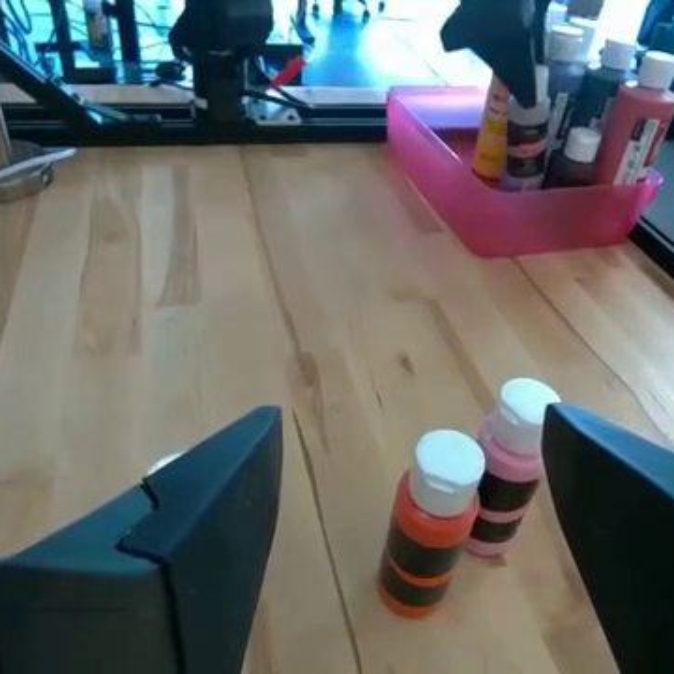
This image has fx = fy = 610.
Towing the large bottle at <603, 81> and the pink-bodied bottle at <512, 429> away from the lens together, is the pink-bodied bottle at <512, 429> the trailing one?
Yes
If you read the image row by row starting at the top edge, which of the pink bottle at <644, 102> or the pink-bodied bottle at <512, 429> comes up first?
The pink bottle
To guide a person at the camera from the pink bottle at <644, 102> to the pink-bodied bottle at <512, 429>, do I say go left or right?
Left
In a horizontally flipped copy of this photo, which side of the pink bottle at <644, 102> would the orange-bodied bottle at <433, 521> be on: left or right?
Right
